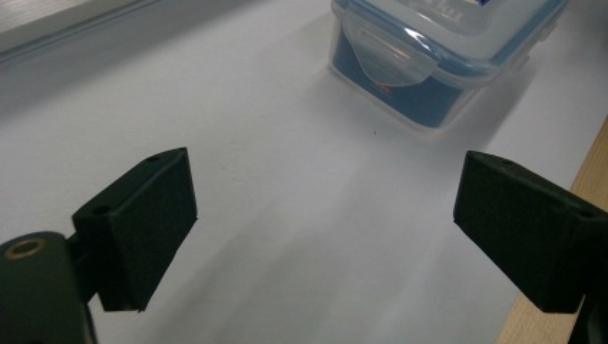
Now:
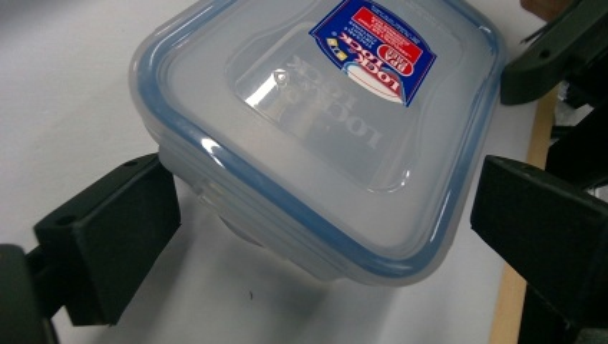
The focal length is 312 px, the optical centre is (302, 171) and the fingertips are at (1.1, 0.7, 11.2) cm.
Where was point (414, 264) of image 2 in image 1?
[493, 62]
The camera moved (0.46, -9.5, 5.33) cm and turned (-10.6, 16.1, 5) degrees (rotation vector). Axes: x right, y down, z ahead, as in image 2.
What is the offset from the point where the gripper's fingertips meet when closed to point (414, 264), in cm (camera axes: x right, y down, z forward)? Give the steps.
In image 1: (493, 62)
Lens distortion: small
Corrected for the turn = (493, 62) rotated by (10.6, -16.1, -5) degrees = (387, -3)
Shift in y = -3 - 264 = -267 px
Pixels from centre = -3 - 171 = -174 px
Depth = (focal length * move down - pixels from centre * move ahead) / shift = (312 * (-9.5) - (-174) * 5.33) / (-267) = (-2964 - (-927.42)) / (-267) = -2036.58 / (-267) = 7.6 cm
Right of the camera = (x - centre x) * depth / focal length = (414 - 302) * 7.6 / 312 = 2.7 cm
Down from the camera = (y - centre y) * depth / focal length = (264 - 171) * 7.6 / 312 = 2.3 cm
Offset = (right, down, depth) - fingertips = (2.7, 2.3, 7.6) - (1.1, 0.7, 11.2) = (1.6, 1.6, -3.6) cm
Between the fingers? maybe
